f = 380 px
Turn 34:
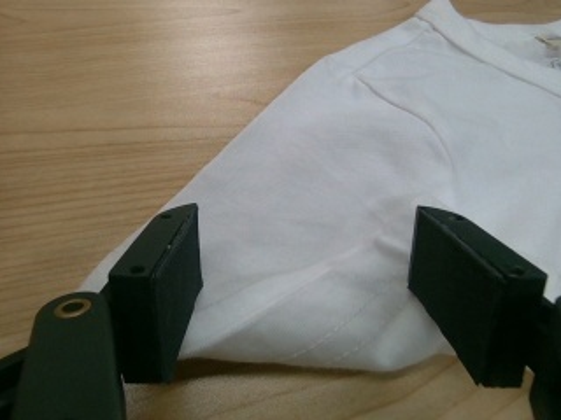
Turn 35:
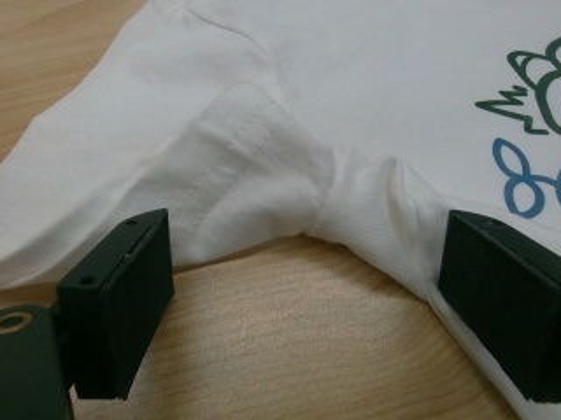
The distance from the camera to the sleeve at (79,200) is 92 mm.
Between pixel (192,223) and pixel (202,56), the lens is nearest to pixel (192,223).
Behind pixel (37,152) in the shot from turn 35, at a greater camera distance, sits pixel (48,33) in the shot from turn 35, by 51 mm.
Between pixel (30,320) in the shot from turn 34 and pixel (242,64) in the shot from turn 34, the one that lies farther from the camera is pixel (242,64) in the shot from turn 34.
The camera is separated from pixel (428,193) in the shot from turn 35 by 96 mm.
